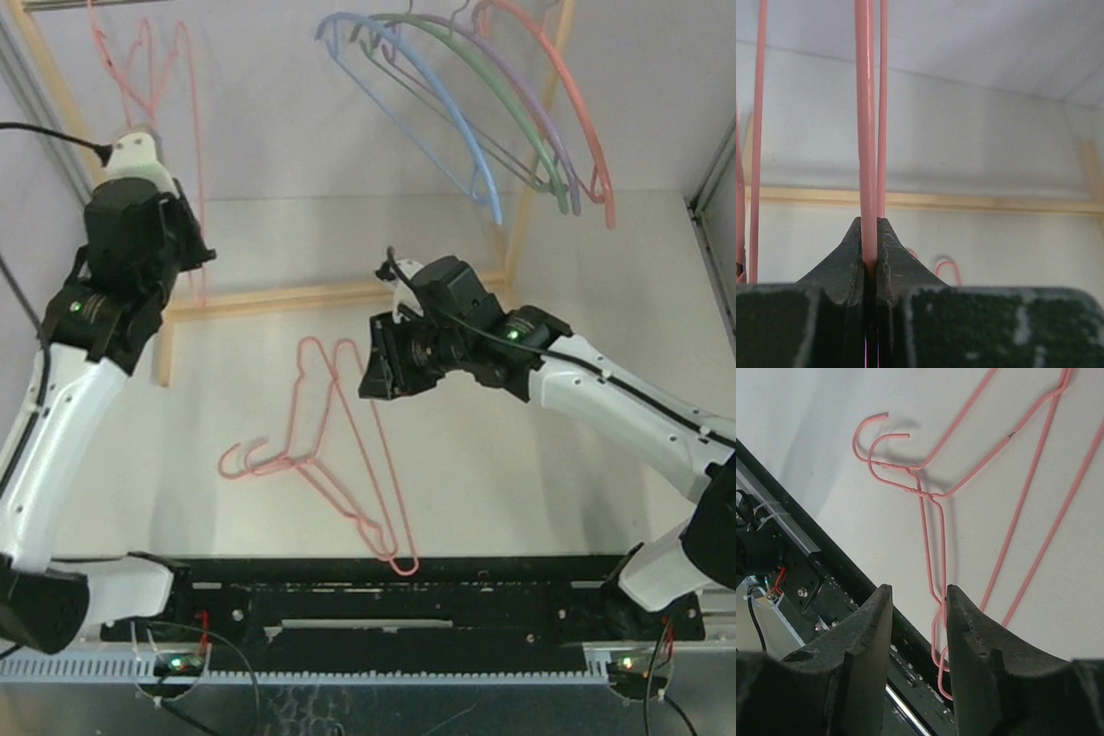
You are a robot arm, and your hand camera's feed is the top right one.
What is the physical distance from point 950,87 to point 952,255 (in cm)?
31.6

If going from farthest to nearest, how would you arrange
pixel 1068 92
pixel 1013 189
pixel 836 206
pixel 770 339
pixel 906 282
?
pixel 1068 92
pixel 1013 189
pixel 836 206
pixel 906 282
pixel 770 339

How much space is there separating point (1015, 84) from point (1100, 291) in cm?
38.4

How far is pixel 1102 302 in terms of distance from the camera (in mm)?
558

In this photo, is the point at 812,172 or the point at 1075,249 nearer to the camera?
the point at 812,172

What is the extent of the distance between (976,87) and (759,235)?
47.2 cm

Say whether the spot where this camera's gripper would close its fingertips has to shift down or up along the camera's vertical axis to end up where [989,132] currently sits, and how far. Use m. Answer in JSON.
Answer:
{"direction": "up", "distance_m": 0.113}

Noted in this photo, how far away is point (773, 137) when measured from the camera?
0.503m

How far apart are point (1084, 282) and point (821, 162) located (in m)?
0.463

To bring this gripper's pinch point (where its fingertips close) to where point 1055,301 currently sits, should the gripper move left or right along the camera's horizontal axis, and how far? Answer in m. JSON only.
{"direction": "right", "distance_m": 0.035}

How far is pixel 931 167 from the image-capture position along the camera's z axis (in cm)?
56.3

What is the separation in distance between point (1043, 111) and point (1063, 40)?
0.153 metres

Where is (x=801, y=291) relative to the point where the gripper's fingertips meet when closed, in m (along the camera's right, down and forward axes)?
(0.010, -0.007, -0.115)

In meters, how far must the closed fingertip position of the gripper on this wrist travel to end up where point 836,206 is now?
0.362

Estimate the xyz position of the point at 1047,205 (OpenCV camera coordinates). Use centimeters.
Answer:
(20.2, 3.5, 56.1)

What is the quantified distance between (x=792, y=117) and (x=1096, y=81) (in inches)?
21.48

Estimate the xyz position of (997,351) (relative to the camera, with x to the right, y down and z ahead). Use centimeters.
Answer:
(0.7, 1.5, 3.1)

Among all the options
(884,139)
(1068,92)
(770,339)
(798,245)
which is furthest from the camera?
(1068,92)

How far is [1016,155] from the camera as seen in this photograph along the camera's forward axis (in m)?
0.621

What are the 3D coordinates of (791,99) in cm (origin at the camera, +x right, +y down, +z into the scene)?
(-21.8, -14.4, 53.5)

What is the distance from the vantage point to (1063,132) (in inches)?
26.40

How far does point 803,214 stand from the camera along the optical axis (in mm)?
475

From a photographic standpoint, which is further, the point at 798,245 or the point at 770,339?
the point at 798,245

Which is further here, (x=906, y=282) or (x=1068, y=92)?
(x=1068, y=92)

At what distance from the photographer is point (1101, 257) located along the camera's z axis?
589 mm

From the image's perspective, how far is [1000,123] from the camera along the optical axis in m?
0.638

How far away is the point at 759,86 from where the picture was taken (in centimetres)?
52.1
